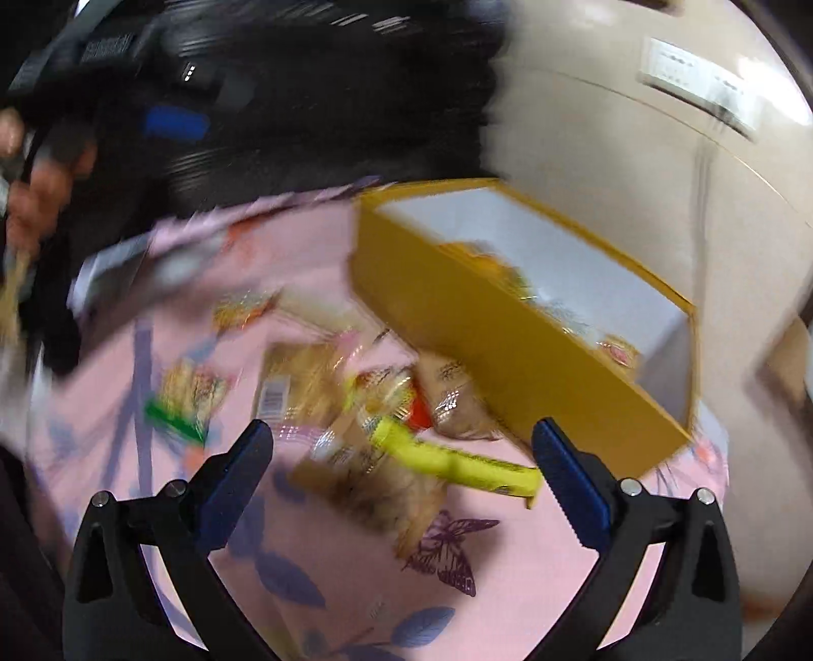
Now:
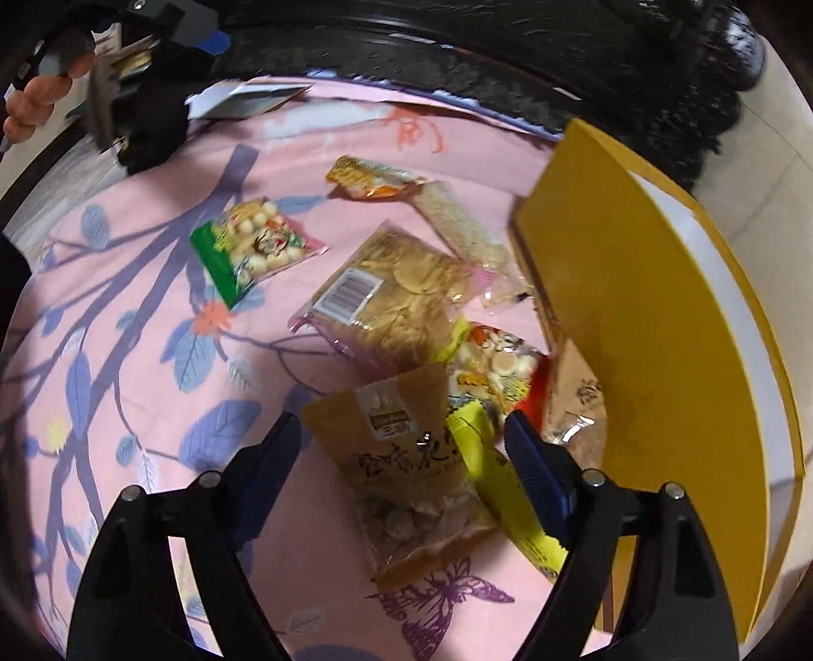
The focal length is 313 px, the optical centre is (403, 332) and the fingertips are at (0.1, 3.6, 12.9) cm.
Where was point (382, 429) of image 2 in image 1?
[336, 463]
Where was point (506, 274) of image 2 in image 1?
[363, 329]
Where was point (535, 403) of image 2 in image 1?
[420, 398]
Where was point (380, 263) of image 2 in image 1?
[281, 365]
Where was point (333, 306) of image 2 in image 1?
[268, 411]
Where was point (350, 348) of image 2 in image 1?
[292, 429]
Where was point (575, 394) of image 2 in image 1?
[440, 379]
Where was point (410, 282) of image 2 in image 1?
[305, 369]
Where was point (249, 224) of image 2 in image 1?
[182, 382]
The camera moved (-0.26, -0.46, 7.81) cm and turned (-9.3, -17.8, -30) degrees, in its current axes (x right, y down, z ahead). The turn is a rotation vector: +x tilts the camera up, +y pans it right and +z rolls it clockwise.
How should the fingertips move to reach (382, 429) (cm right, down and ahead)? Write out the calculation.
Match in image 1: (336, 463)
Lens distortion: too large to triangulate
Depth ≈ 12.1 cm
Right of the camera ≈ -0.9 cm
Down from the camera ≈ 3.9 cm
From the fingertips = (right, down, depth) − fingertips = (-0.9, 3.9, 12.1) − (0.1, 3.6, 12.9) = (-1.0, 0.3, -0.8) cm
Between the fingers? yes
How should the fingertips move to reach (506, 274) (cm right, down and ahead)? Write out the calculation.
Match in image 1: (363, 329)
Lens distortion: too large to triangulate
Depth ≈ 20.4 cm
Right of the camera ≈ 7.0 cm
Down from the camera ≈ -4.0 cm
From the fingertips = (right, down, depth) − fingertips = (7.0, -4.0, 20.4) − (0.1, 3.6, 12.9) = (6.9, -7.6, 7.5) cm
Between the fingers? no
